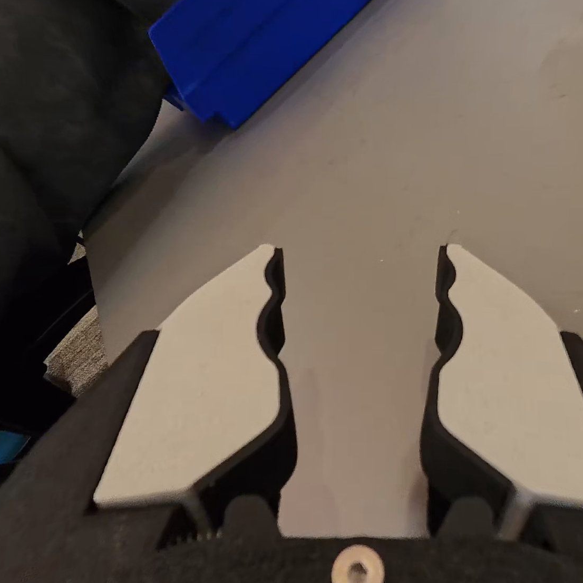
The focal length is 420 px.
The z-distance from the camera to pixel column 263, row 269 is 11.3 cm.
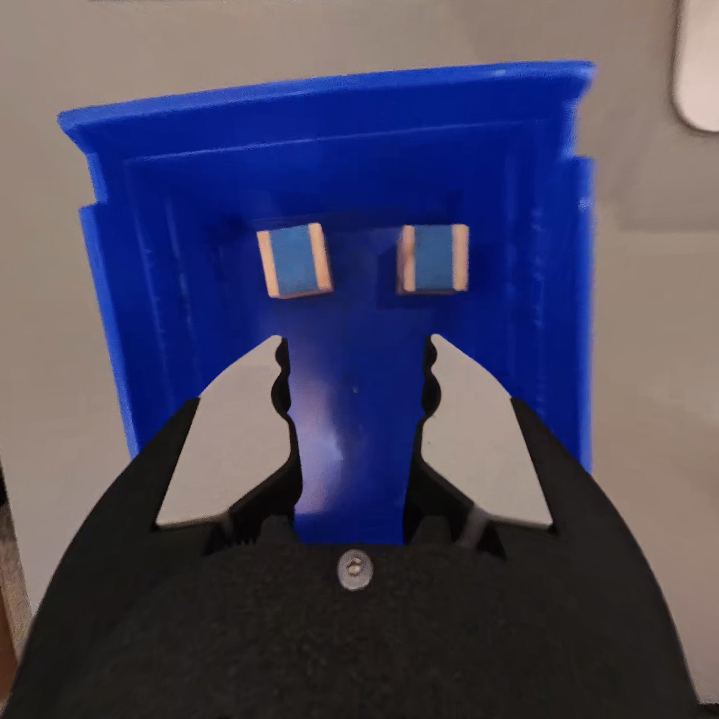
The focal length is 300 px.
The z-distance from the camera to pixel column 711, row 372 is 23.7 cm.
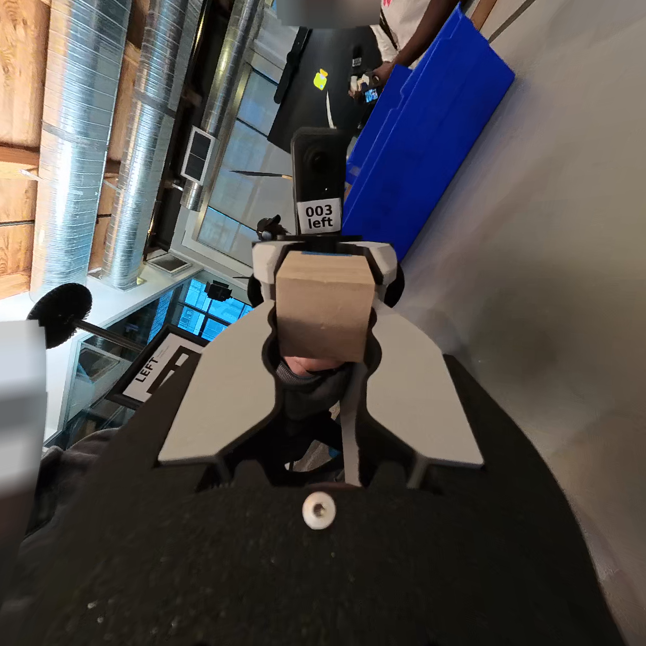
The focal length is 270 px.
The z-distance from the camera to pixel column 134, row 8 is 263.3 cm.
